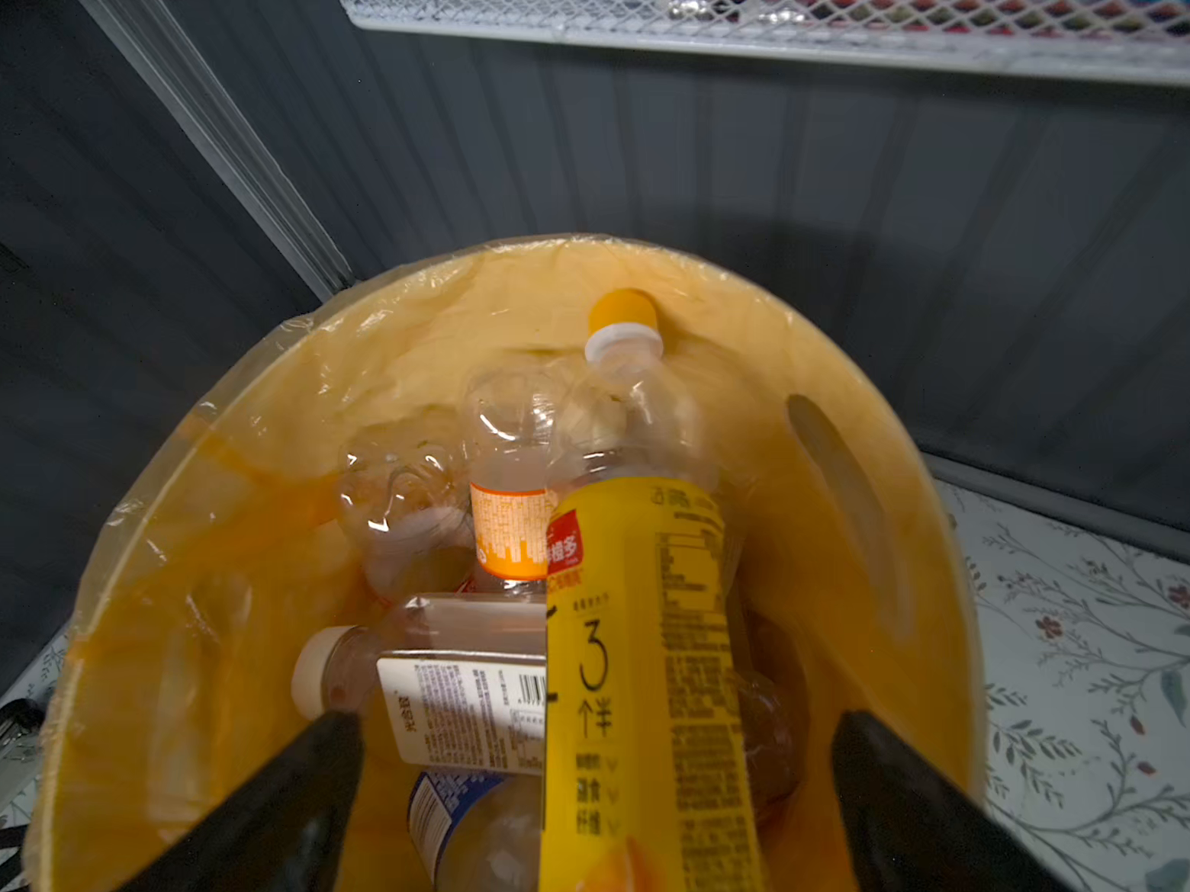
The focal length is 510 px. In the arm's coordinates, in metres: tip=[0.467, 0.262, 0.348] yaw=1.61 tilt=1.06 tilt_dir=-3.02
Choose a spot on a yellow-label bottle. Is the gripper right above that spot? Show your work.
Yellow-label bottle: pixel (638, 633)
Where the gripper would land: (612, 754)
Offset right in the picture ≈ 0.007 m
Offset up in the picture ≈ 0.026 m
Picture right, in the arm's axes = (cos(yaw), sin(yaw)) = (cos(1.61), sin(1.61)) = (-0.039, 0.999)
Picture up, in the arm's axes = (-sin(yaw), cos(yaw)) = (-0.999, -0.039)
Move = offset right × picture right + offset up × picture up = 0.007 × (-0.039, 0.999) + 0.026 × (-0.999, -0.039) = (-0.026, 0.006) m
Target = tip + move = (0.467, 0.262) + (-0.026, 0.006) = (0.441, 0.268) m
Length of the move = √((-0.026)² + 0.006²) = 0.027 m
Lined up (within 0.02 m)? 0.027 ≥ 0.02, so no
